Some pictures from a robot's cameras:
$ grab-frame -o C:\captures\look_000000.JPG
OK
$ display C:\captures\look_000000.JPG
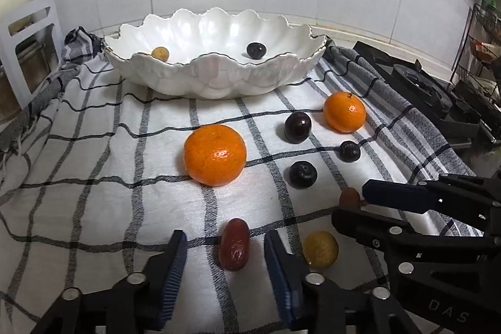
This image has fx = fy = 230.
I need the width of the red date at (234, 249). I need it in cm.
2
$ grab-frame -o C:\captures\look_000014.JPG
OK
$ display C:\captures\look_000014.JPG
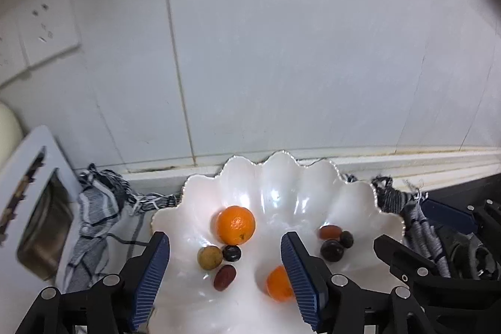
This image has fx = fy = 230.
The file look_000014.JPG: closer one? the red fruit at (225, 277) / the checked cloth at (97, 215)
red fruit
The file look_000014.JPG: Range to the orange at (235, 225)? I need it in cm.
25
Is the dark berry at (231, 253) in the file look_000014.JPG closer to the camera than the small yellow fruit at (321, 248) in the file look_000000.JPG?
No.
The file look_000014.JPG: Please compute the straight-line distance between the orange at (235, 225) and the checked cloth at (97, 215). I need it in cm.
19
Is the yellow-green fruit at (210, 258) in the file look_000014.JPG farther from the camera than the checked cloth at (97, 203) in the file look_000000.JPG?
Yes.
